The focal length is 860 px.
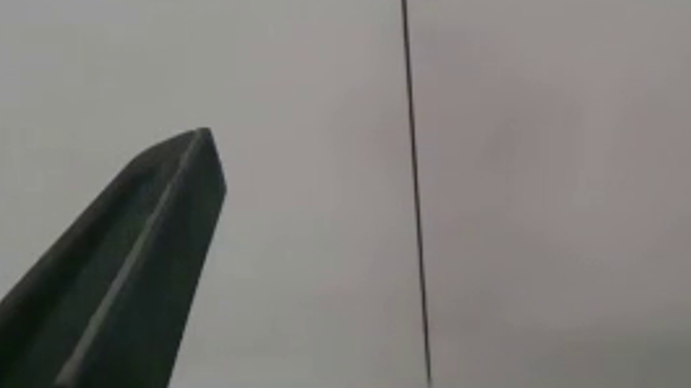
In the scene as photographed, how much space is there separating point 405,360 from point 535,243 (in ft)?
0.583

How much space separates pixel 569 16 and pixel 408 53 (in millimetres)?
107

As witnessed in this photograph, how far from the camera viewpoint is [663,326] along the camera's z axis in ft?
2.242

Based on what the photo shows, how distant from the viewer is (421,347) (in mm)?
737

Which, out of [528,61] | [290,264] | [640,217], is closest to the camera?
[528,61]

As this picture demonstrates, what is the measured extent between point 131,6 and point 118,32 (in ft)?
0.074

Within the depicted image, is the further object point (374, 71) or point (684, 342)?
point (684, 342)

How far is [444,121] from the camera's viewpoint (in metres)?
0.585

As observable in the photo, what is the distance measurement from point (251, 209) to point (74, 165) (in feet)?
0.421

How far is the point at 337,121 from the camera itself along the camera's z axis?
59.5cm

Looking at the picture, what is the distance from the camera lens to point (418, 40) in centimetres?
54.8

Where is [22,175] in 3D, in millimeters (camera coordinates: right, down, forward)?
(-231, -13, 661)

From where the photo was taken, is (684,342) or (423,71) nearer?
(423,71)

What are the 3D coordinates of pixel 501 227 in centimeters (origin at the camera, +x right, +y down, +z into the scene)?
(11.9, 2.6, 63.8)

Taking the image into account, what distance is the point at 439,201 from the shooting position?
629 mm

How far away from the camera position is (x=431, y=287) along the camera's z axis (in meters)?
0.688

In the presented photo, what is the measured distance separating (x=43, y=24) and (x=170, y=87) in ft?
0.281

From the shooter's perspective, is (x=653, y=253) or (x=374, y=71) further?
(x=653, y=253)

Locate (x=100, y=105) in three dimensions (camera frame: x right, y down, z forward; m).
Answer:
(-0.164, -0.061, 0.612)

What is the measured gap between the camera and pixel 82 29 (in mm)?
575

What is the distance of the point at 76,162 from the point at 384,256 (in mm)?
234

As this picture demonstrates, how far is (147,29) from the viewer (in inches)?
22.41

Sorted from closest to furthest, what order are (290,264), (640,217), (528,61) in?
1. (528,61)
2. (640,217)
3. (290,264)
